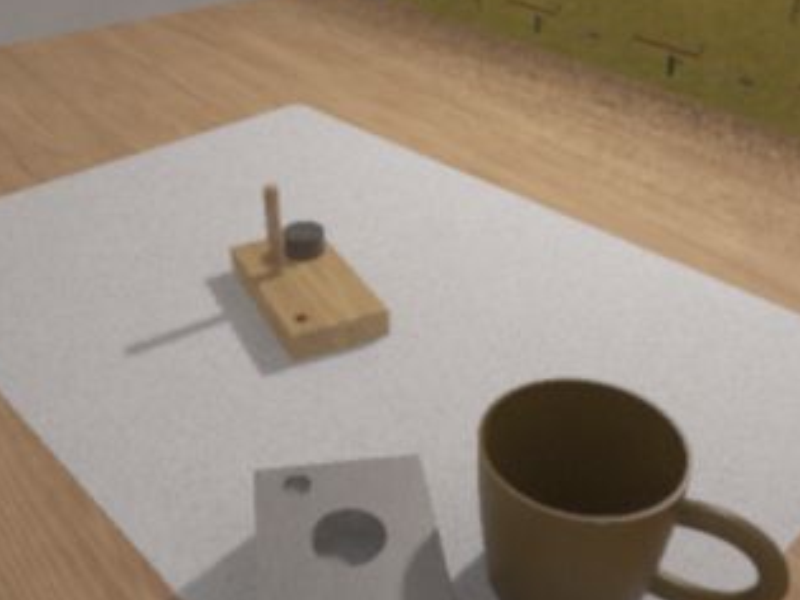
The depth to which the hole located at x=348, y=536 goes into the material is 1.1 cm.
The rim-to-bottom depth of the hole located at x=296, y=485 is 0.4 cm.
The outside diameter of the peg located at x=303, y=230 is 2.4 cm.
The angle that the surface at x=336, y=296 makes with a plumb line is 90°.
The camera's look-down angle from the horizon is 33°.
